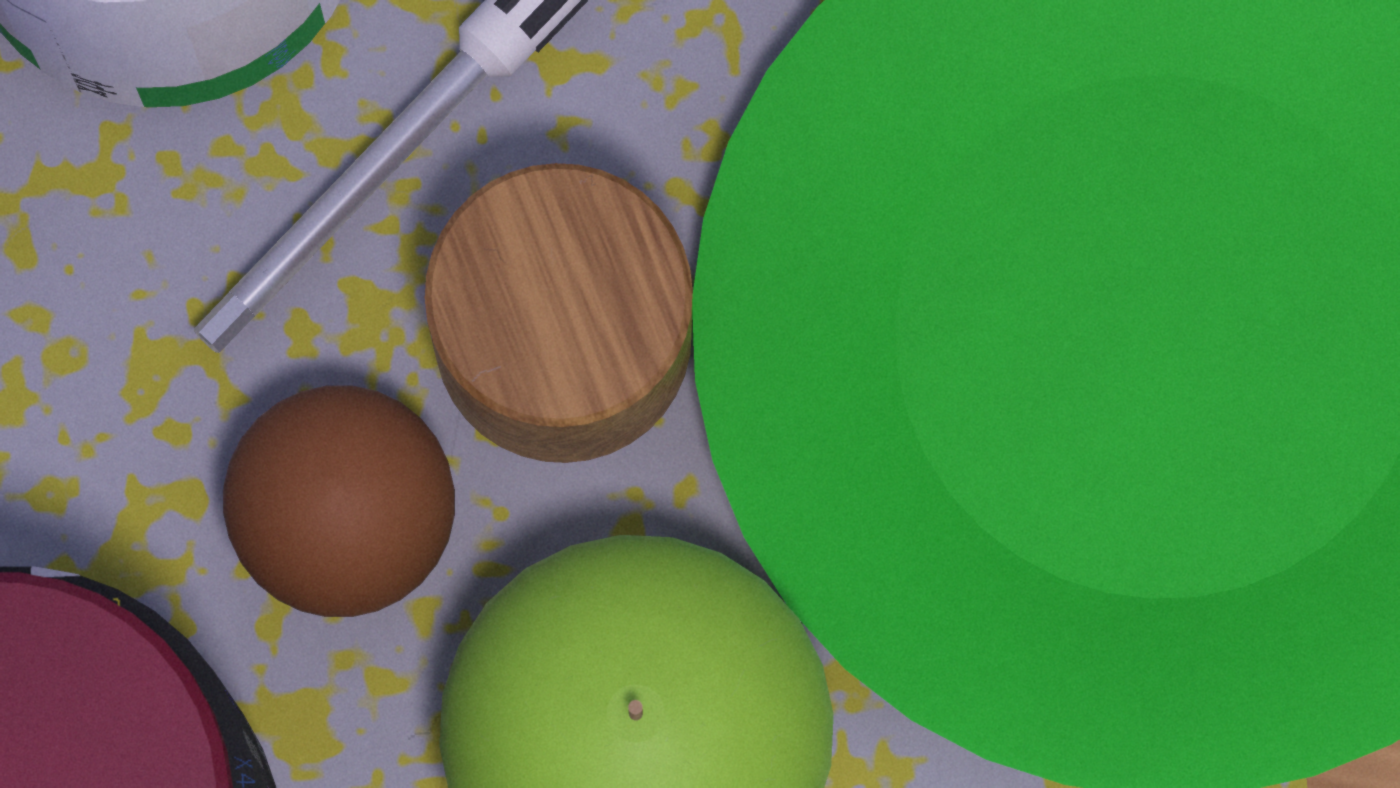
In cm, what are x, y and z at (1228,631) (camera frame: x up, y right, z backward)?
(-4.4, 9.8, -107.2)

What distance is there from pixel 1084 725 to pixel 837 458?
0.068 metres

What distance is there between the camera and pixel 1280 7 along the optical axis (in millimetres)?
1088

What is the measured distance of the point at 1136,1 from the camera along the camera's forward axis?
3.572 ft

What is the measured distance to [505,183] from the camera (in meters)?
1.045

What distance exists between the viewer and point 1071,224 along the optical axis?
1088 millimetres

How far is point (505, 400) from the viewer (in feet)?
3.409

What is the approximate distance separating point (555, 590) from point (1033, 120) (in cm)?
14.1

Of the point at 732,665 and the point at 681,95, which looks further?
the point at 681,95

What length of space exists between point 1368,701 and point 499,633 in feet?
0.538

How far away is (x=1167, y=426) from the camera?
42.59 inches

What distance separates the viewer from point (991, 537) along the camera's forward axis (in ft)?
3.537

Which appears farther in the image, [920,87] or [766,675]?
[920,87]

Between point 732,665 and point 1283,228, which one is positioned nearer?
point 732,665

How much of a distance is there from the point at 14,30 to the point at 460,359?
10.6cm

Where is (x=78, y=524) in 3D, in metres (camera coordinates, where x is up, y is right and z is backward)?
(-0.025, -0.117, -1.082)

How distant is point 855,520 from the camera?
3.513 feet
